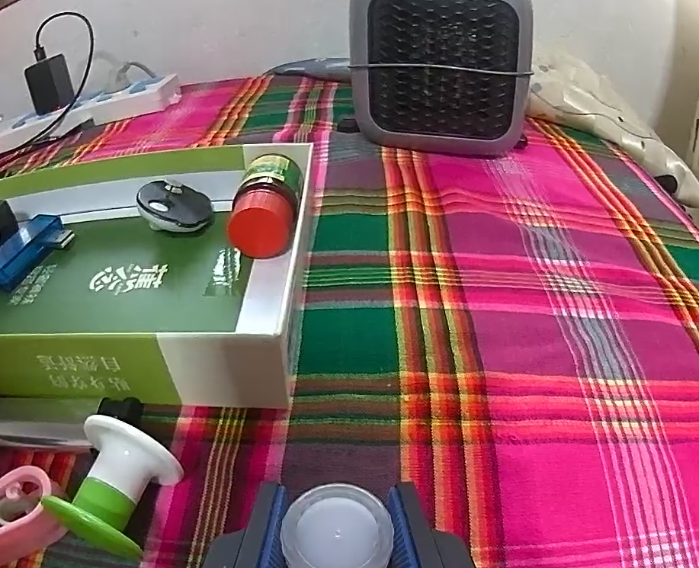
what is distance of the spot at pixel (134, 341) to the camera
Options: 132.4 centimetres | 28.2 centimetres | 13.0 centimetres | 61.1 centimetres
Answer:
13.0 centimetres
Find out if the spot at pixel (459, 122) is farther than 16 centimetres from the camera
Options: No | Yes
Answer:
Yes
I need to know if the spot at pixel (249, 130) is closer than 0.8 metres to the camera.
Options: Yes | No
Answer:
Yes
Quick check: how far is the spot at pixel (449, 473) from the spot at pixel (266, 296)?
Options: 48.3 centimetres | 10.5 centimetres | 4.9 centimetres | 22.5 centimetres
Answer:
10.5 centimetres
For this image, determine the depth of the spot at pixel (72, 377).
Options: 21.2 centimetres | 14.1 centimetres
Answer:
14.1 centimetres
